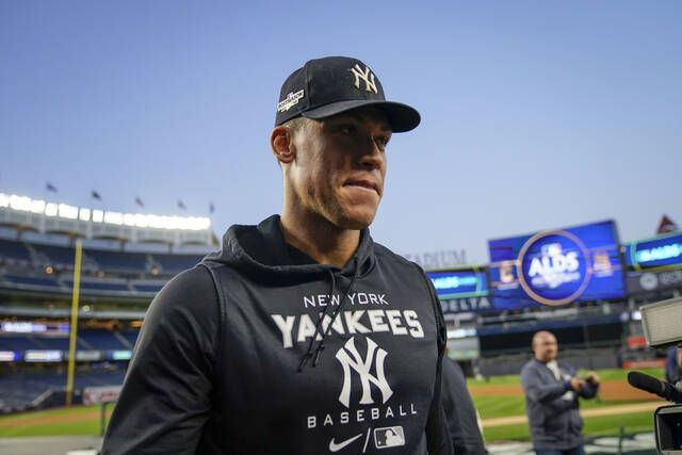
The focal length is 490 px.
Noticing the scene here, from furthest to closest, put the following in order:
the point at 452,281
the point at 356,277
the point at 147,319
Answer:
the point at 452,281
the point at 356,277
the point at 147,319

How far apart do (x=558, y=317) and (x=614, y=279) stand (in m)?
22.4

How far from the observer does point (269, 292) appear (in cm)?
159

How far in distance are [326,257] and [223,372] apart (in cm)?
57

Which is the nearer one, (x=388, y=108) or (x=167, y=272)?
(x=388, y=108)

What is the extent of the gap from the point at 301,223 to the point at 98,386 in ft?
141

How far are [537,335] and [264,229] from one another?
17.5ft

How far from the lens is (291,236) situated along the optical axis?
1813 millimetres

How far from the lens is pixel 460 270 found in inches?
947

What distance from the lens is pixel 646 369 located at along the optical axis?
2586 centimetres

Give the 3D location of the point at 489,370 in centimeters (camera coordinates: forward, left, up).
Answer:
(3478, -1047, -1006)

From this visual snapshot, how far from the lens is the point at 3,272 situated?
137 ft

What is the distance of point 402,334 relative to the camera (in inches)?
66.5

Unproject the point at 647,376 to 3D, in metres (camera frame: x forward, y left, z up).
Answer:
(1.68, -1.04, -0.51)

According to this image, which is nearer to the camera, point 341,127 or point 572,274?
point 341,127

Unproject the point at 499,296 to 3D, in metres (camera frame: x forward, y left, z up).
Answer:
(23.84, -7.64, -3.34)

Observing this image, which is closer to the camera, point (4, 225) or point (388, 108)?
point (388, 108)

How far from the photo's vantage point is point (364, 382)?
1.53 m

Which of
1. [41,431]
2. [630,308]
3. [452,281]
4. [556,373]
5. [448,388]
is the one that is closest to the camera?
[448,388]

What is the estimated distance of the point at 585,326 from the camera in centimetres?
4016

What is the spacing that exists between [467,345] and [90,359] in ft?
114

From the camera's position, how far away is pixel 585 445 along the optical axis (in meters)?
9.62

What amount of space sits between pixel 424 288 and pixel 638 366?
31.3 metres
